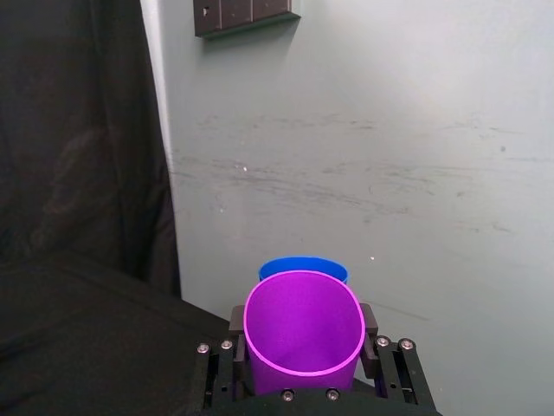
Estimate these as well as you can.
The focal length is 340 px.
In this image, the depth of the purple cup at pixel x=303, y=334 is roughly 0.173 meters.
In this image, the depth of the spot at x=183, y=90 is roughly 0.888 meters.
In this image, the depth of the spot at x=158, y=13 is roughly 0.889 meters.
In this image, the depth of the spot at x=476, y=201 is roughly 0.515 meters.
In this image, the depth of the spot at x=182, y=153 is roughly 0.945 meters.
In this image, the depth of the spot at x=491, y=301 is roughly 0.528 meters.
